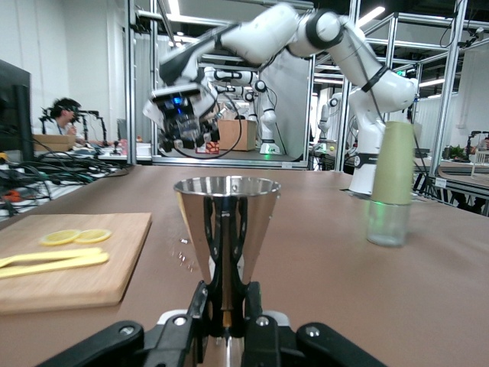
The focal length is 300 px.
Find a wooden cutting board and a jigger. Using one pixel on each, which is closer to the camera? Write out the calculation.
Wooden cutting board: at (97, 284), depth ~ 34.2 cm
Jigger: at (226, 209), depth ~ 11.4 cm
Comparison: 11.4 < 34.2
Closer to the camera: jigger
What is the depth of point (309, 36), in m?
0.701
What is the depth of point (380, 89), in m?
0.814
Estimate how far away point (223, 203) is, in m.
0.113
